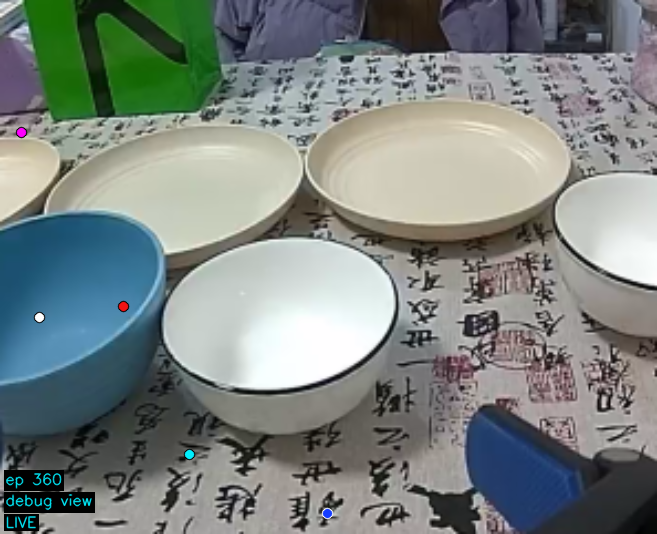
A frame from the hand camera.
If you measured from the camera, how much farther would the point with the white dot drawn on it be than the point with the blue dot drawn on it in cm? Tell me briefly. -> The point with the white dot drawn on it is farther by 9.6 centimeters.
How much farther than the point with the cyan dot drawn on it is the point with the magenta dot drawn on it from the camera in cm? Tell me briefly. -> Estimated 37.6 centimeters.
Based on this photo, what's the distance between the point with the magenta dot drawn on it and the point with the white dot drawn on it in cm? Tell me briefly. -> 39.7 centimeters
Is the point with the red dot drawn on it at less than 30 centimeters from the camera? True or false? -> False.
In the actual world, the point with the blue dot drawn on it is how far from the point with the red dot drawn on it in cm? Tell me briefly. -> 17.4 centimeters
